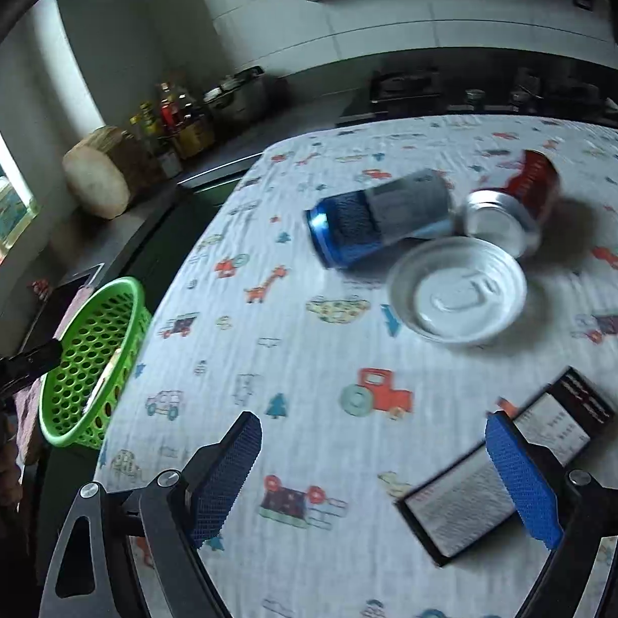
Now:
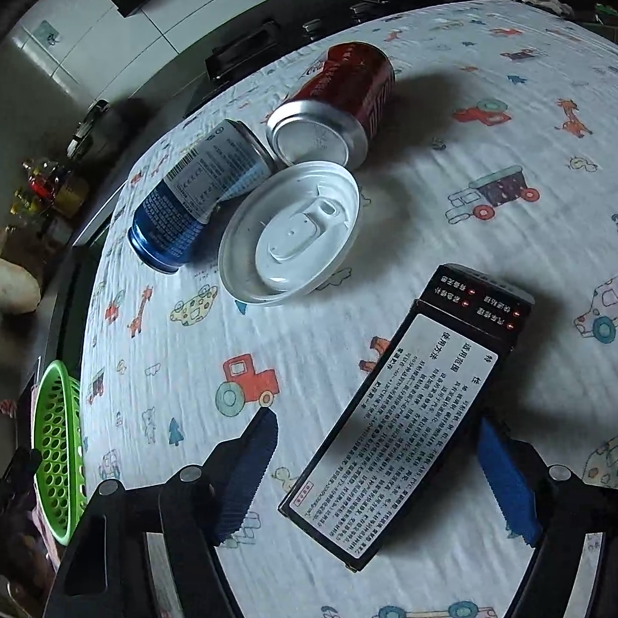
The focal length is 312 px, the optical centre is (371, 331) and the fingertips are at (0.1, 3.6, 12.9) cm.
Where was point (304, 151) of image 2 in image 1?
[487, 231]
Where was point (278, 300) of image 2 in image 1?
[433, 340]
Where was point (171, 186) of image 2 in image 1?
[371, 201]
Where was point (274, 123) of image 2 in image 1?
[476, 200]
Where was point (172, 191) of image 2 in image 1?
[371, 207]
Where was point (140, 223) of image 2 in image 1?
[330, 217]
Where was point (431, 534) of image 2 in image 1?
[495, 555]
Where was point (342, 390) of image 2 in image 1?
[468, 428]
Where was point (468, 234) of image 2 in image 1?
[582, 349]
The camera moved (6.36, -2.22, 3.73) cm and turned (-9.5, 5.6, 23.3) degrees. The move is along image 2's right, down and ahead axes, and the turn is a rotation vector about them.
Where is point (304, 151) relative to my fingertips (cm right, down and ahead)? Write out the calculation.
Match in image 1: (487, 231)
Lens distortion: too large to triangulate
Estimated depth: about 16.1 cm
Right of the camera: about -3.9 cm
Down from the camera: about -10.7 cm
Offset = (right, down, depth) - fingertips = (-3.9, -10.7, 16.1) - (0.1, 3.6, 12.9) = (-4.0, -14.3, 3.2) cm
Between the fingers? no
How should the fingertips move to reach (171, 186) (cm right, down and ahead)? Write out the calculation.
Match in image 1: (371, 201)
Lens distortion: too large to triangulate
Estimated depth: about 15.0 cm
Right of the camera: about -12.5 cm
Down from the camera: about -9.1 cm
Offset = (right, down, depth) - fingertips = (-12.5, -9.1, 15.0) - (0.1, 3.6, 12.9) = (-12.6, -12.7, 2.1) cm
Between the fingers? no
